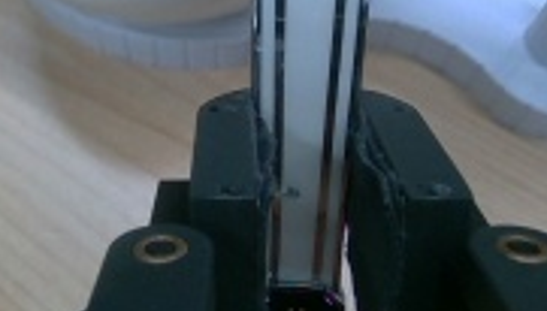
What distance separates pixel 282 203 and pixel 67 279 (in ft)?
0.374

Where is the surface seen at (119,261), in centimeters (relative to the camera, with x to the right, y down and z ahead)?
(-1.6, 1.1, 7.0)

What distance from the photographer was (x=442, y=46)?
22.0cm

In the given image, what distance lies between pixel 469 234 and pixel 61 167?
6.16 inches

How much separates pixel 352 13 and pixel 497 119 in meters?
0.145

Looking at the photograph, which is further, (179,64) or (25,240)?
(179,64)

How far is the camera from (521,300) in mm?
66

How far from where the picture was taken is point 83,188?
0.204 m

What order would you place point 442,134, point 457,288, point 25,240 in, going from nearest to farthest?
point 457,288, point 25,240, point 442,134

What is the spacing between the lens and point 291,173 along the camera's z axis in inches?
3.90

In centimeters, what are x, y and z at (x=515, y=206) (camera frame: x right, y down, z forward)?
(7.6, 1.6, 20.9)

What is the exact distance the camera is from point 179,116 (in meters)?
0.216

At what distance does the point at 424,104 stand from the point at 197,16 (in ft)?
0.280

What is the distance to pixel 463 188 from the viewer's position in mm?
81

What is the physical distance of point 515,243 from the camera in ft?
0.248

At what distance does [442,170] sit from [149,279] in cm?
4.0

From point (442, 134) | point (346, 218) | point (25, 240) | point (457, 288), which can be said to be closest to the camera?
point (457, 288)

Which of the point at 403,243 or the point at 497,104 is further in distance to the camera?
the point at 497,104

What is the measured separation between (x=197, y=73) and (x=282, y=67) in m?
0.133

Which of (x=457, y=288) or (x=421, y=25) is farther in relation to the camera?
(x=421, y=25)

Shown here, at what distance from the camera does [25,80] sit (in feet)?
0.715

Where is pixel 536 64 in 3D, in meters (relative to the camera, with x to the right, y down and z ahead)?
(0.086, -0.030, 0.216)

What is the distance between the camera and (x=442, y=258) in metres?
0.080
